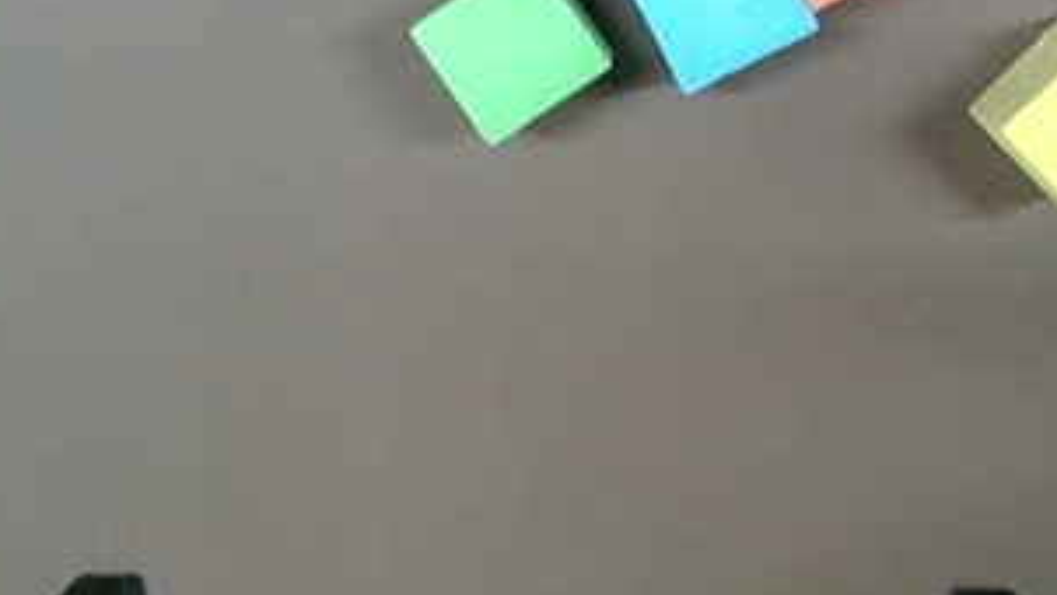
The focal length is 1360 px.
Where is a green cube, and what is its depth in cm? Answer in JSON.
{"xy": [509, 43], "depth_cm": 55.4}
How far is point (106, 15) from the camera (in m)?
0.609
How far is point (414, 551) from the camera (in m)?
0.652
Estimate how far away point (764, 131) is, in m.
0.620
